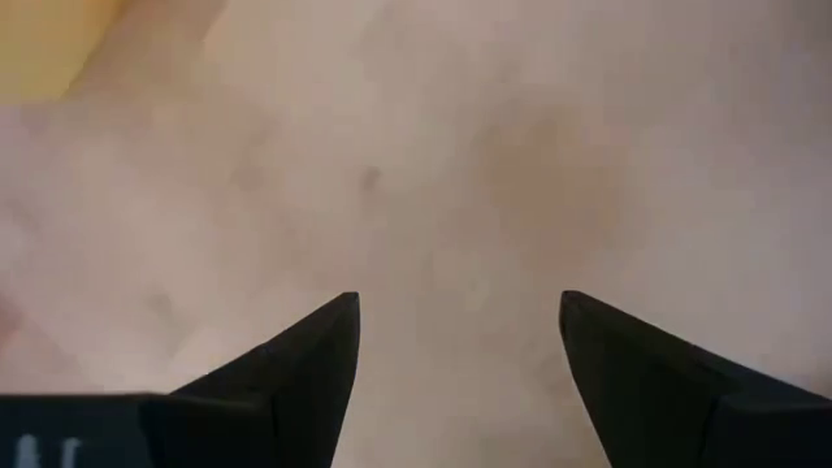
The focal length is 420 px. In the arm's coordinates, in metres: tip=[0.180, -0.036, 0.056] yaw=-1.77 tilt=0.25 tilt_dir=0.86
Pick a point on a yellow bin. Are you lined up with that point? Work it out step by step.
Yellow bin: at (53, 30)
Spot straight below the gripper: (477, 248)
Gap right in the image ≈ -0.159 m
Gap up in the image ≈ 0.082 m
Image right, in the arm's axes = (cos(yaw), sin(yaw)) = (cos(-1.77), sin(-1.77)) = (-0.198, -0.980)
Image up, in the arm's axes = (-sin(yaw), cos(yaw)) = (0.980, -0.198)
Move = gap right * image right + gap up * image up = -0.159 * (-0.198, -0.980) + 0.082 * (0.980, -0.198) = (0.112, 0.140) m
New position = tip + move = (0.180, -0.036) + (0.112, 0.140) = (0.292, 0.104) m
Distance to move = sqrt(0.112^2 + 0.140^2) = 0.179 m
Lined up (within 0.02 m)? 0.179 >= 0.02, so no
